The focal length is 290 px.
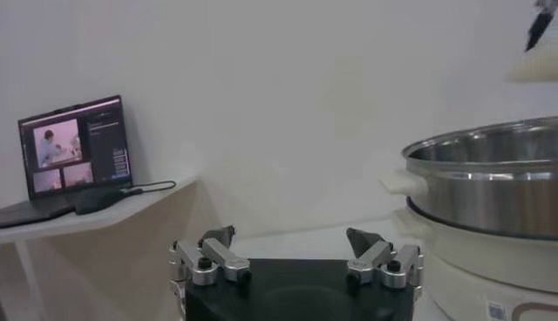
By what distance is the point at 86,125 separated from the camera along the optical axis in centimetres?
82.7

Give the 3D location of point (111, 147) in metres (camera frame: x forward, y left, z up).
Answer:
(0.808, 0.475, 0.049)

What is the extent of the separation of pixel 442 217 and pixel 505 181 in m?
0.081

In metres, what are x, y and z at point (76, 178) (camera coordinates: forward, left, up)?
(0.826, 0.587, -0.038)

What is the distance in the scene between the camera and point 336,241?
67.4 centimetres

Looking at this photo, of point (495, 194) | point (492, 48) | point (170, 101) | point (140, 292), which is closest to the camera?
point (495, 194)

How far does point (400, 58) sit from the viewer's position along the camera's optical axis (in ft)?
2.262

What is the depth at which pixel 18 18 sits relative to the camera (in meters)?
0.861

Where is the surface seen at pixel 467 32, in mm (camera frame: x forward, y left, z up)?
(656, -434, 305)

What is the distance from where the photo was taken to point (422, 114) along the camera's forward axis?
696 millimetres

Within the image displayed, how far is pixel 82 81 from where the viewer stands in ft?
2.773

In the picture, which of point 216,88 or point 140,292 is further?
point 140,292

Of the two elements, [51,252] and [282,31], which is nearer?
[282,31]

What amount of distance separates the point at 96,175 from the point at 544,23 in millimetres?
1009

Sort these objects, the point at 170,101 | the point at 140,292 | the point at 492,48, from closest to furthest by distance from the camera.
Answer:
the point at 492,48 → the point at 170,101 → the point at 140,292

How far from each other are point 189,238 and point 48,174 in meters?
0.465

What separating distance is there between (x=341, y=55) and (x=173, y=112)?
47.7 centimetres

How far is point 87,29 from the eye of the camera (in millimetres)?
826

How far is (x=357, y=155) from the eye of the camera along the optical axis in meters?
0.732

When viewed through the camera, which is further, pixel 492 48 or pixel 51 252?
pixel 51 252

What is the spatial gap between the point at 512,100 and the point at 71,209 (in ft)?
3.276

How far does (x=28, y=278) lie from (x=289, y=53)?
107.8 centimetres

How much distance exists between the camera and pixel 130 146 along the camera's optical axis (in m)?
0.838
